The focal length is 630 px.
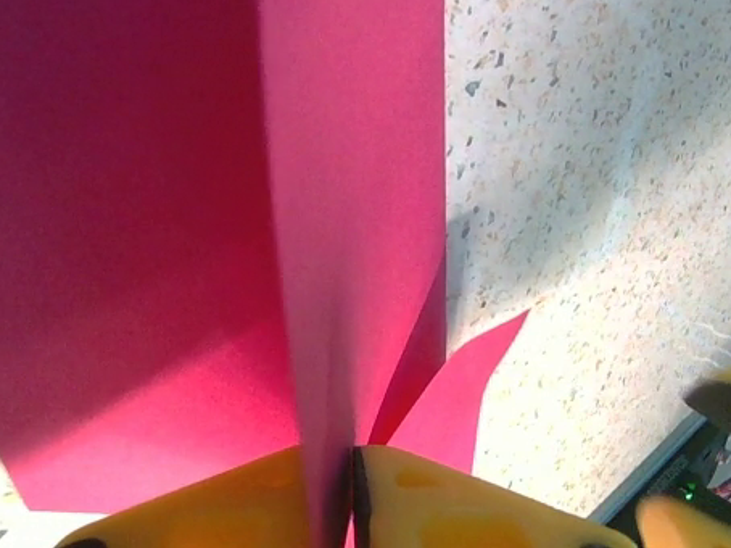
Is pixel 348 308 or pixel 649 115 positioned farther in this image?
pixel 649 115

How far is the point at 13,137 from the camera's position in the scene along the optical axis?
74 millimetres

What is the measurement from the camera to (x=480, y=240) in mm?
158

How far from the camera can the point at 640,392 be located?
1.006 ft

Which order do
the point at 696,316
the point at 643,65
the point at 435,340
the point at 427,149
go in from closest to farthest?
the point at 427,149 < the point at 435,340 < the point at 643,65 < the point at 696,316

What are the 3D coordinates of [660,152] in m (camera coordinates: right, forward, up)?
(0.100, 0.215, 0.041)

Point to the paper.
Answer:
(142,181)

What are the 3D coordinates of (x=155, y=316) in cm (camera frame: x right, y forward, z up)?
(-3.3, 9.7, -0.7)

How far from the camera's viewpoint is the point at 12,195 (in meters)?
0.076

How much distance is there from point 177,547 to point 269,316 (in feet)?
0.167

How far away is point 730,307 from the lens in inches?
14.43

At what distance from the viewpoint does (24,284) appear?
82 millimetres

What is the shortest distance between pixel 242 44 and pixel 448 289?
0.281 feet

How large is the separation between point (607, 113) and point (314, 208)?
10.8 cm

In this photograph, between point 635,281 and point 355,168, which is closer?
point 355,168

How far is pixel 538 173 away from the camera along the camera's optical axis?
16.4 centimetres

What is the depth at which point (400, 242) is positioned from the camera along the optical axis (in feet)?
0.436

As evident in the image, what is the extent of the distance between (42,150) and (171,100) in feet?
0.060
